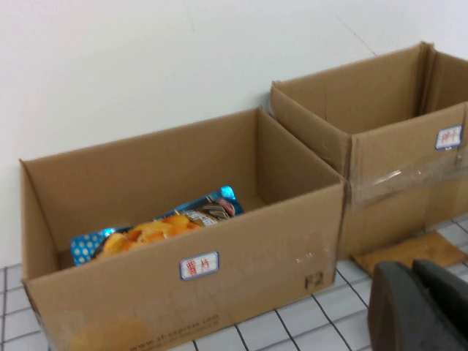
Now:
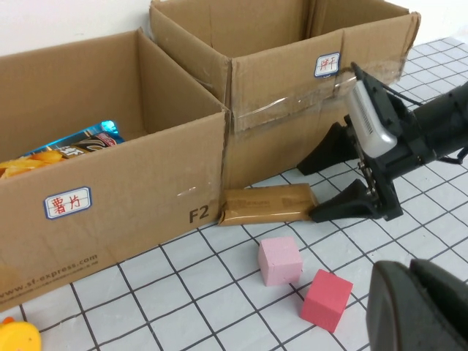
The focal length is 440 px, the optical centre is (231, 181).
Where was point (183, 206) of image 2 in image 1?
[299, 272]
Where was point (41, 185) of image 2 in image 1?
[179, 249]
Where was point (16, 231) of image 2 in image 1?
[155, 289]
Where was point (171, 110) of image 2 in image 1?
[287, 178]
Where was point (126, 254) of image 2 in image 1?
[244, 316]
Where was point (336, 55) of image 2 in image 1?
[458, 127]
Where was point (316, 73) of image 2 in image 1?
[438, 146]
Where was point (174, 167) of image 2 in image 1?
[293, 236]
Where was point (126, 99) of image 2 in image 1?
[244, 167]
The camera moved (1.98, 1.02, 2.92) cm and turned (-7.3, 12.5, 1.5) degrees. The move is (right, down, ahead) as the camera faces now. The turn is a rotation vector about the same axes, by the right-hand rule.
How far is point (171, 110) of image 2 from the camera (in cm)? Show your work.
Same point in image 1: (287, 178)
Lens distortion: small
Without the rotation = (287, 178) rotated by (7.3, -12.5, -1.5) degrees = (190, 121)
Parallax in x = 190 − 171 = 19 px
Pixels from centre = 190 − 231 = -41 px
Depth = (focal length × move right − pixels from centre × move ahead) ÷ parallax = (440 × 1.98 − (-41) × 2.92) ÷ 19 = (871.2 − (-119.72)) ÷ 19 = 990.92 ÷ 19 = 52.2 cm
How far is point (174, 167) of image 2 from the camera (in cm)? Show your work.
Same point in image 1: (293, 236)
Lens distortion: small
Without the rotation = (293, 236) rotated by (7.3, -12.5, -1.5) degrees = (197, 179)
Parallax in x = 197 − 174 = 23 px
Pixels from centre = 197 − 231 = -34 px
Depth = (focal length × move right − pixels from centre × move ahead) ÷ parallax = (440 × 1.98 − (-34) × 2.92) ÷ 23 = (871.2 − (-99.28)) ÷ 23 = 970.48 ÷ 23 = 42.2 cm
